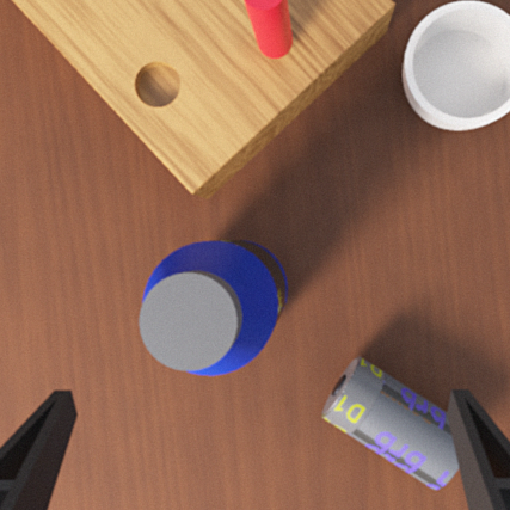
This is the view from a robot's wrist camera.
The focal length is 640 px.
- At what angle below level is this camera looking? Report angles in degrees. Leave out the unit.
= 84
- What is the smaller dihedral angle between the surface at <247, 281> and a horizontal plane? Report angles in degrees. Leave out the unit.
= 65
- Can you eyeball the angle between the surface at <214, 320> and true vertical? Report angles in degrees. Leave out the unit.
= 90
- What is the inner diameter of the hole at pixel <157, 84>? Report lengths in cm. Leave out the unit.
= 2.0
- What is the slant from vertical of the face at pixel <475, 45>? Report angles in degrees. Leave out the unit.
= 90
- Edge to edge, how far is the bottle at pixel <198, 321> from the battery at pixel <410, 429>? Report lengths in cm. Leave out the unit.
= 4.0
